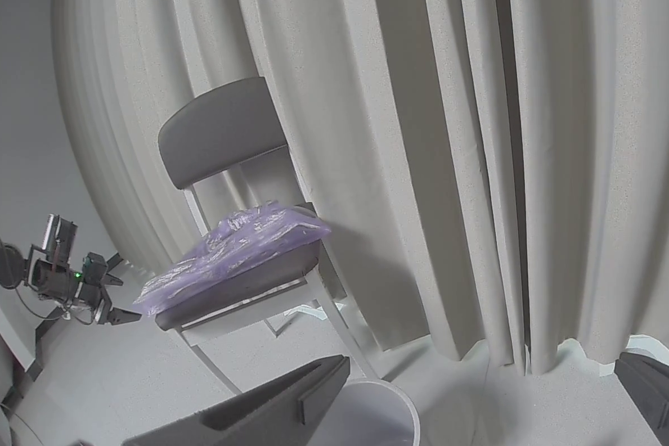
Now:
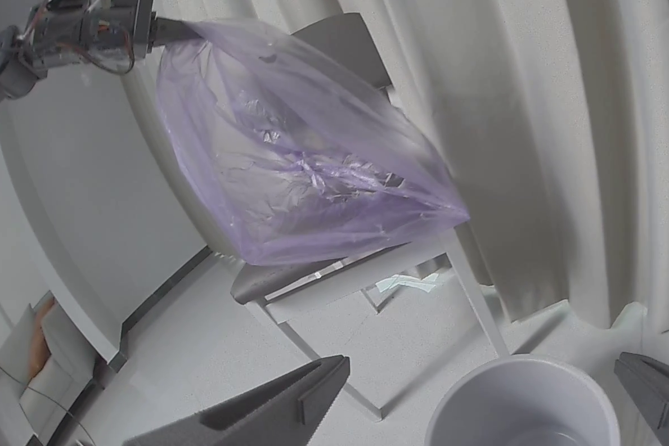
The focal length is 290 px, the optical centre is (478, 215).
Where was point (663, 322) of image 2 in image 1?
[501, 358]
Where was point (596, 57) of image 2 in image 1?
[427, 165]
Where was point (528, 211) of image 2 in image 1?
[389, 265]
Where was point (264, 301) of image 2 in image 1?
[180, 328]
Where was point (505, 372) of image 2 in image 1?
[361, 391]
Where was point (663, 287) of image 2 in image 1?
[492, 331]
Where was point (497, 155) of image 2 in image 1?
[362, 223]
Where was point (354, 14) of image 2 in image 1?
[263, 80]
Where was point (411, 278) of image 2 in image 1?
[308, 307]
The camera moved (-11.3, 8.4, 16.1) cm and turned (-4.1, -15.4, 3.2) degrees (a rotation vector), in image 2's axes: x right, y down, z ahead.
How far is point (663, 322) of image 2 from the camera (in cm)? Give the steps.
In image 1: (501, 358)
Lens distortion: too large to triangulate
Depth by eye ≈ 49.6 cm
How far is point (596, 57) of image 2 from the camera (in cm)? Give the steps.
In image 1: (427, 165)
Lens distortion: too large to triangulate
Depth by eye ≈ 33.4 cm
